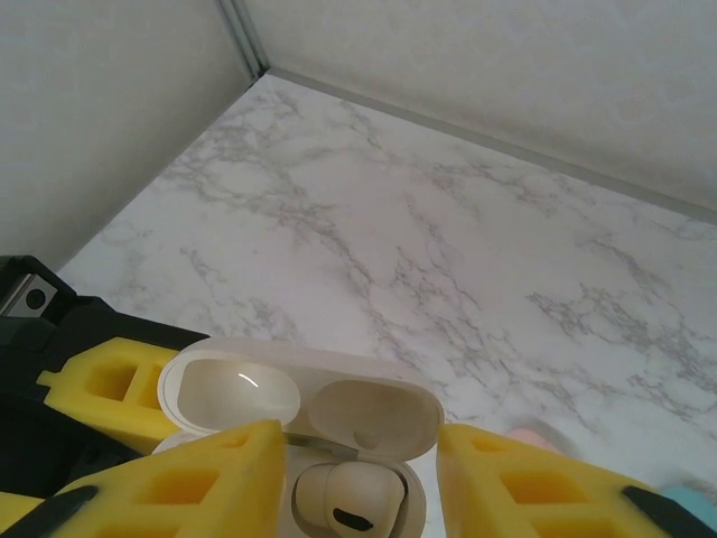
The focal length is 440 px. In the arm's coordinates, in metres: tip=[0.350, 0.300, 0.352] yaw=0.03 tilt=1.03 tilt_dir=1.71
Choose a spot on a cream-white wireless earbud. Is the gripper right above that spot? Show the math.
Cream-white wireless earbud: pixel (342, 499)
Where the gripper would land: (361, 441)
Gap right in the picture ≈ -0.003 m
Gap up in the picture ≈ -0.011 m
Picture right, in the arm's axes = (cos(yaw), sin(yaw)) = (cos(0.03), sin(0.03)) = (1.000, 0.030)
Picture up, in the arm's axes = (-sin(yaw), cos(yaw)) = (-0.030, 1.000)
Move = gap right × picture right + gap up × picture up = -0.003 × (1.000, 0.030) + (-0.011) × (-0.030, 1.000) = (-0.003, -0.011) m
Target = tip + move = (0.350, 0.300) + (-0.003, -0.011) = (0.347, 0.289) m
Length of the move = √((-0.003)² + (-0.011)²) = 0.011 m
Lined up (within 0.02 m)? 0.011 < 0.02, so yes
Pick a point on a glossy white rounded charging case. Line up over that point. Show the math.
Glossy white rounded charging case: pixel (375, 417)
Where the gripper would land: (361, 441)
Gap right in the picture ≈ 0.003 m
Gap up in the picture ≈ 0.004 m
Picture right, in the arm's axes = (cos(yaw), sin(yaw)) = (cos(0.03), sin(0.03)) = (1.000, 0.030)
Picture up, in the arm's axes = (-sin(yaw), cos(yaw)) = (-0.030, 1.000)
Move = gap right × picture right + gap up × picture up = 0.003 × (1.000, 0.030) + 0.004 × (-0.030, 1.000) = (0.003, 0.004) m
Target = tip + move = (0.350, 0.300) + (0.003, 0.004) = (0.353, 0.304) m
Length of the move = √(0.003² + 0.004²) = 0.005 m
Lined up to begin with (within 0.02 m)? 0.005 < 0.02, so yes
